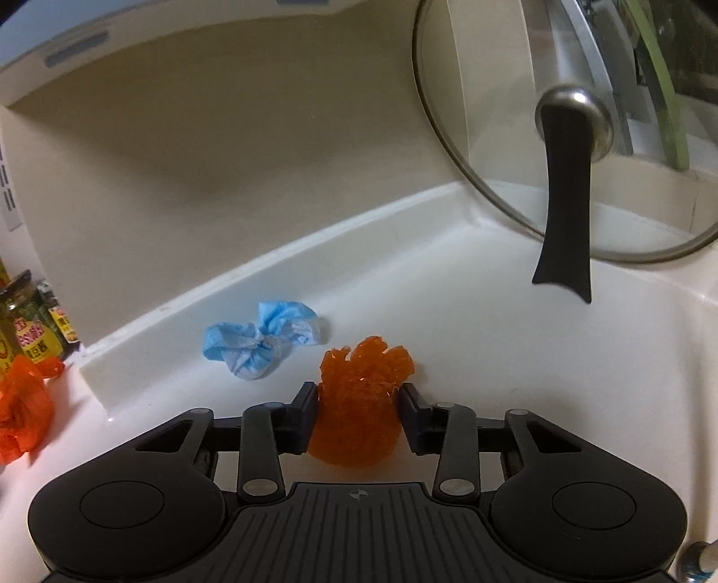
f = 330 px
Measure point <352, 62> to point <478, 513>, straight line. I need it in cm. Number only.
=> 33.1
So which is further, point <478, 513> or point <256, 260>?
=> point <256, 260>
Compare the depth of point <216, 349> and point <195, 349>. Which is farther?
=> point <195, 349>
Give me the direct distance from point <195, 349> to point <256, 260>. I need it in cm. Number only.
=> 9.0
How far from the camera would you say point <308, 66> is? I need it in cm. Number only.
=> 22.9
